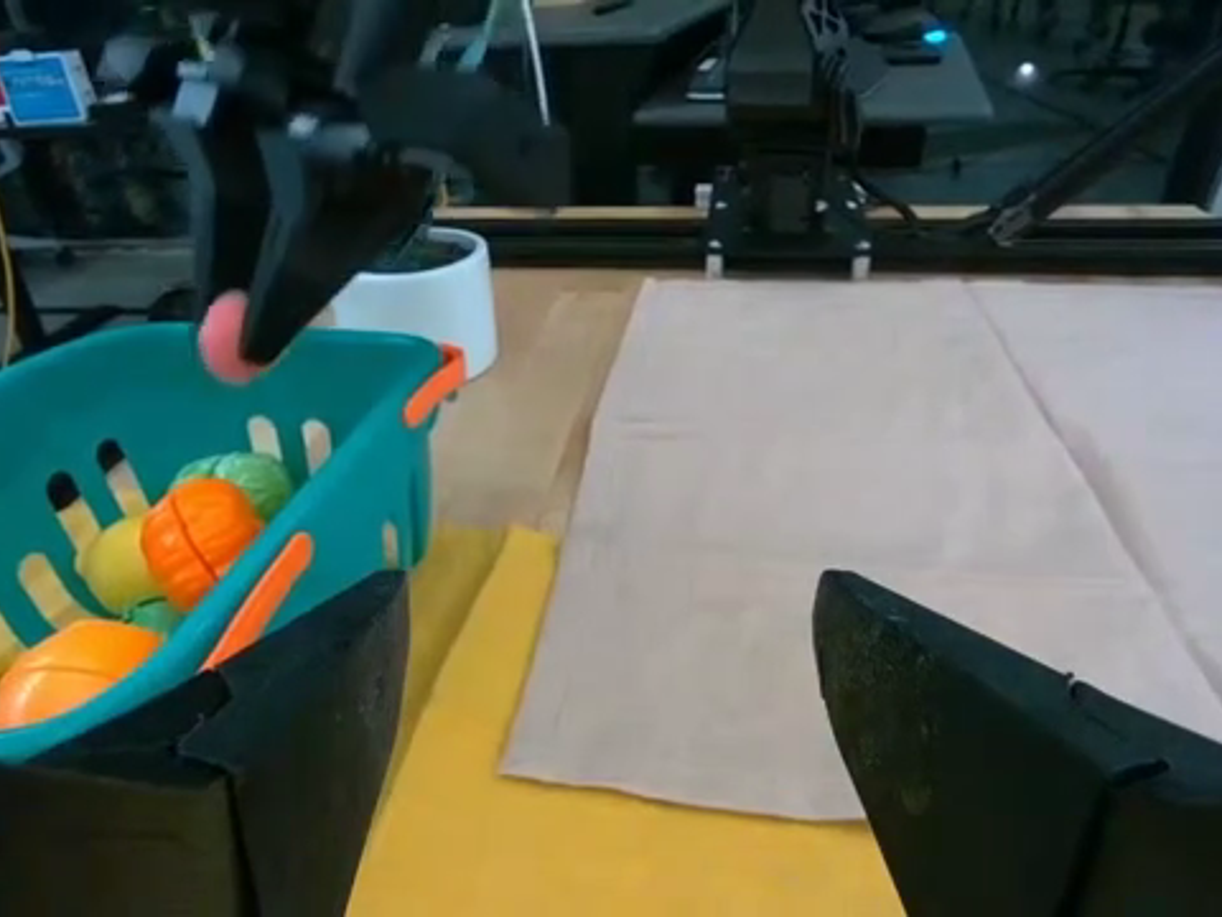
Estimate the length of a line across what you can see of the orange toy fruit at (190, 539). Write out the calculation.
Real size ≈ 4.1 cm
Opposite edges: (153, 577), (240, 490)
Size in pixels = √((240 - 153)² + (577 - 490)²) = 123 px
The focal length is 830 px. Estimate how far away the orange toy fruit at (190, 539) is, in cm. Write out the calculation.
Depth = focal length · real size / size in pixels = 830 · 4.1 / 123 = 27.7 cm
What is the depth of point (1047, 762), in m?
0.064
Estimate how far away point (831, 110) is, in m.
0.557
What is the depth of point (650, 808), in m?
0.247
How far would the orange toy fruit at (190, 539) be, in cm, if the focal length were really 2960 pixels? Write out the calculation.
Depth = focal length · real size / size in pixels = 2960 · 4.1 / 123 = 98.7 cm
